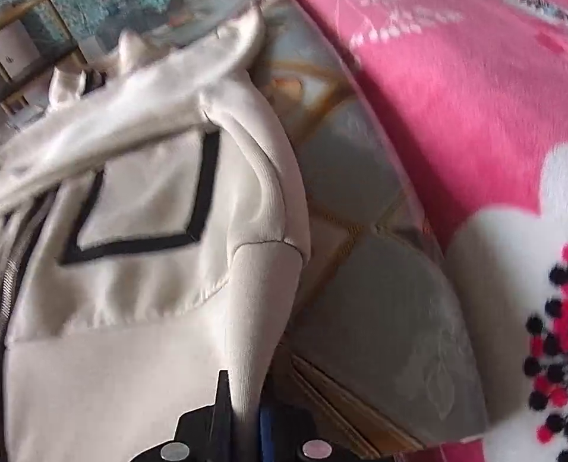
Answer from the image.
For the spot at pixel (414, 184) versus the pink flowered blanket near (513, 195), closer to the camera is the pink flowered blanket near (513, 195).
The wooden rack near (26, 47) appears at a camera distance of 1390 millimetres.
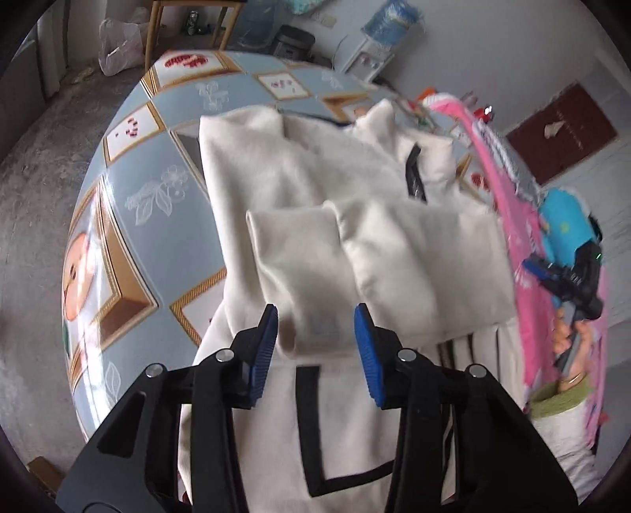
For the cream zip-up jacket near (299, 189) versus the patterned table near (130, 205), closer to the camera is the patterned table.
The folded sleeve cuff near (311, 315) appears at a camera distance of 148 millimetres.
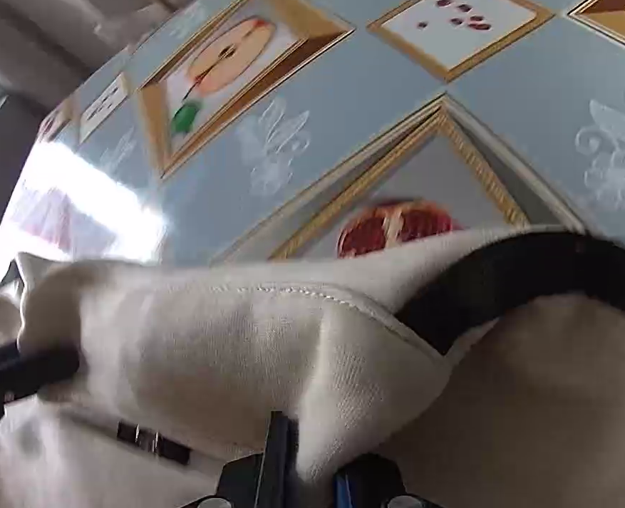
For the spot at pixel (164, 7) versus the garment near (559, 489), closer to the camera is the garment near (559, 489).
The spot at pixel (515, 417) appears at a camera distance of 91 millimetres.
